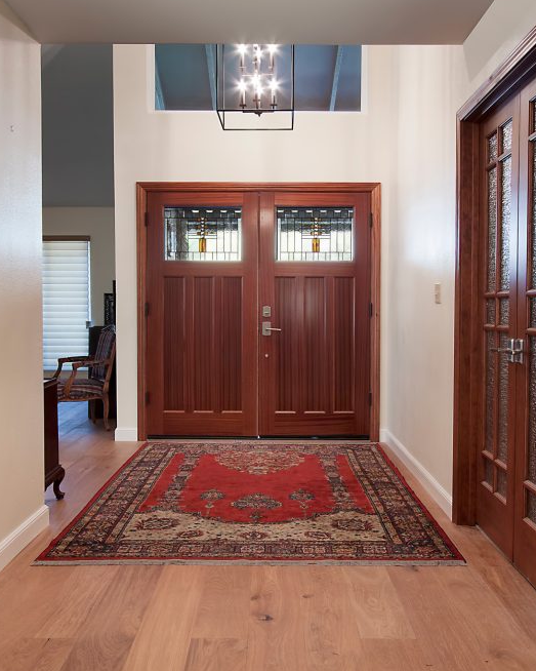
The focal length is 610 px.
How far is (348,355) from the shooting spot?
5123 millimetres

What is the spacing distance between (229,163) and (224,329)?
4.51ft

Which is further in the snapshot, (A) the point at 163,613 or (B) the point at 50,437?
(B) the point at 50,437

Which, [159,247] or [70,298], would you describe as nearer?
[159,247]

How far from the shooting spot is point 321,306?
16.7 feet

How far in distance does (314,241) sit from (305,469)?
1951mm

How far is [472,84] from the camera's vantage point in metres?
2.87

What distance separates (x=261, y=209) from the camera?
16.6 ft

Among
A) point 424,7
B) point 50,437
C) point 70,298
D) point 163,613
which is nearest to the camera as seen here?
point 163,613

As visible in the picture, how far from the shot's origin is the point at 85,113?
25.9 feet

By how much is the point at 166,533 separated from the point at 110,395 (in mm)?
3129

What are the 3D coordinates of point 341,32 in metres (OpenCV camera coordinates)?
(0.35, -1.43, 2.85)

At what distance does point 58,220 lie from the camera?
927cm

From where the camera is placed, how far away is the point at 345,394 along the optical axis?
5144mm

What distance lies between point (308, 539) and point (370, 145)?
337cm

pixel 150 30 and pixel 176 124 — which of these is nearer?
pixel 150 30

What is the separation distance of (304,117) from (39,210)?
2739 millimetres

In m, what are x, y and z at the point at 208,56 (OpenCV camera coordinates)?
(-0.62, -2.89, 6.28)

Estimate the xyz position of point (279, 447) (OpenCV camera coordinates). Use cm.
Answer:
(9, 87, 480)

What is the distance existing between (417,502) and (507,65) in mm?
2247

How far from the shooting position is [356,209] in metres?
5.08

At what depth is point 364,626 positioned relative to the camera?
2.12m

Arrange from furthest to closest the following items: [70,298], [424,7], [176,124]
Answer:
[70,298] > [176,124] > [424,7]
